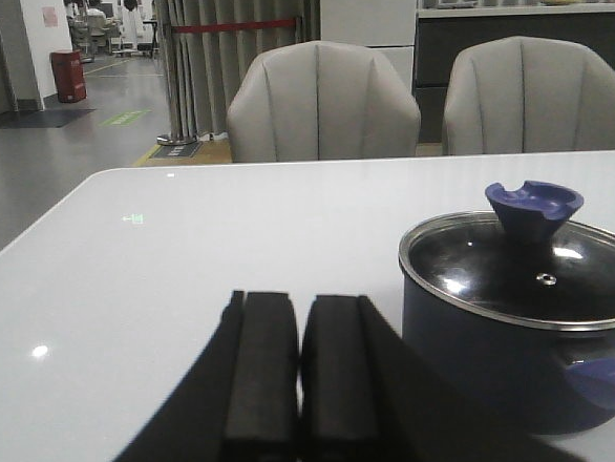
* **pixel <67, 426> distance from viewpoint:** 35.4 cm
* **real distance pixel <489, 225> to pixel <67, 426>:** 33.7 cm
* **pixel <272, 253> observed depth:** 58.2 cm
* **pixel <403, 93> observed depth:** 126.0 cm
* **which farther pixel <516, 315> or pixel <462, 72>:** pixel <462, 72>
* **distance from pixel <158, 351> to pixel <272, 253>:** 18.9 cm
